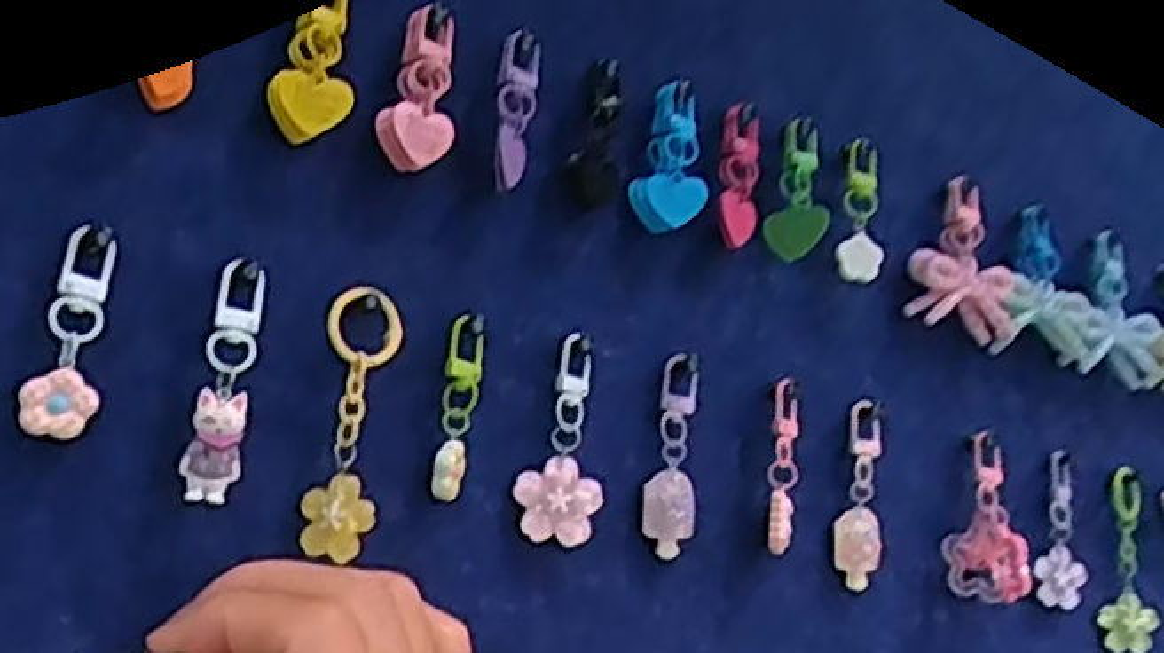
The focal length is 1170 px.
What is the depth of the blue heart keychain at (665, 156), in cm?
41.6
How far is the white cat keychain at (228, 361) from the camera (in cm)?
32.3
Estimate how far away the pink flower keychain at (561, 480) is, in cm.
38.0
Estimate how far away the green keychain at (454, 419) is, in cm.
36.1
